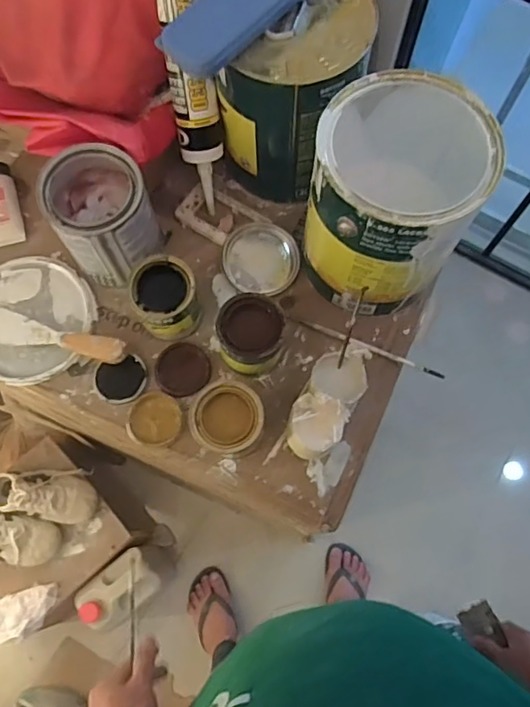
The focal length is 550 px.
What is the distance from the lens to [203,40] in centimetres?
48.4

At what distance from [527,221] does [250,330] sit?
121.8cm

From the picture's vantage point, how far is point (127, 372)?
2.051 ft

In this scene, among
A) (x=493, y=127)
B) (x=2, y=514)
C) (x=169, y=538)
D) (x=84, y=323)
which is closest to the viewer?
(x=493, y=127)

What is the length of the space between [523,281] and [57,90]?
4.809 ft

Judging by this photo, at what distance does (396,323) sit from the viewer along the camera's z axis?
0.64 meters

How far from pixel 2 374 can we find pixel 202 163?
33.7cm

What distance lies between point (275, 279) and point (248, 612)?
3.576 ft

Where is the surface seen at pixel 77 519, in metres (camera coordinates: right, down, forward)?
(-0.403, 0.358, 1.181)

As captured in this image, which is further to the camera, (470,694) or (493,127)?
(493,127)

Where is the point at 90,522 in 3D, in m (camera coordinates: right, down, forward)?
(-0.380, 0.367, 1.194)

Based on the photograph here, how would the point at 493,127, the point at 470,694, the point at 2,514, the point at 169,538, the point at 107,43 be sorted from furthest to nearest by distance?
1. the point at 169,538
2. the point at 2,514
3. the point at 107,43
4. the point at 493,127
5. the point at 470,694

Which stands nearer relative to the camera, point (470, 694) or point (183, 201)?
point (470, 694)

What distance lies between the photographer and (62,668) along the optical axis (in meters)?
1.34

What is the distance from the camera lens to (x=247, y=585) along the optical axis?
4.761 feet

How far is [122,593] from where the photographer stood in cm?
114.2

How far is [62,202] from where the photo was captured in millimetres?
593

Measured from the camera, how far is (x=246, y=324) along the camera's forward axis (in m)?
0.57

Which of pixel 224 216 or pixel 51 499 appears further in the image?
pixel 51 499

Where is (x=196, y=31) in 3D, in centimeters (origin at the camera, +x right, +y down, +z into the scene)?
(-6.1, -28.4, 48.4)

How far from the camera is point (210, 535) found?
150.7 cm

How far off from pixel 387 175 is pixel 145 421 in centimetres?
38.3

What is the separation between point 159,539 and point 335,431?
3.307 feet
